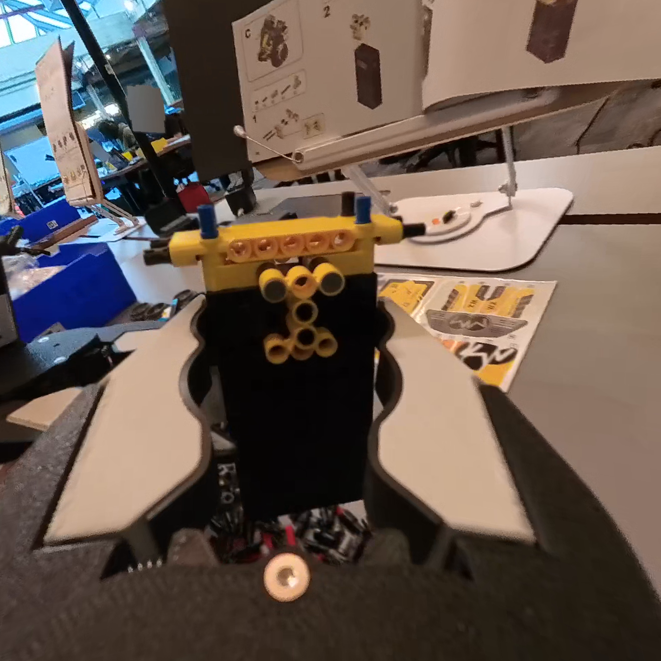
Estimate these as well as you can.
Input: Depth check: is the spot at (474, 10) in front of the spot at (658, 558) from the camera's point of view?
Output: No.
Input: how far away is the spot at (323, 296) from the camera in this shot
Measure in mm. Just the number.
Output: 124
Input: distance camera the spot at (364, 340)
Measure in mm. Just the number.
Output: 133
Input: The spot at (76, 513) is how far from the camera (mm)? Just the number.
Output: 60
Input: What is the depth value of the spot at (646, 476) (mm)? Just the number.
Output: 199
Input: What is the depth value of the spot at (659, 14) (mm)? Just the number.
Output: 219
